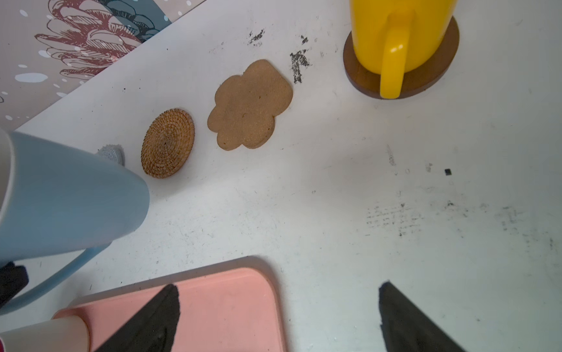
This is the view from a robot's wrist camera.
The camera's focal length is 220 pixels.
1. Give me the difference in range between the tan rattan coaster at 167,142 and the dark wooden disc at 424,79, the first being farther. Use mm.
123 millimeters.
2. Does pixel 430,339 appear closer to the camera than the light blue mug at 56,196 in this picture?
Yes.
3. At what distance from the camera does pixel 444,97 appear in mm?
214 millimeters.
4. From where this photo was taken, how far away is pixel 376,277 in mm?
202 millimeters.
5. How far away does pixel 250,146 sit from the point where this was shot in mm?
278 millimeters.
6. Looking at this photo, what's the depth of pixel 326,200 in mm?
234 millimeters.
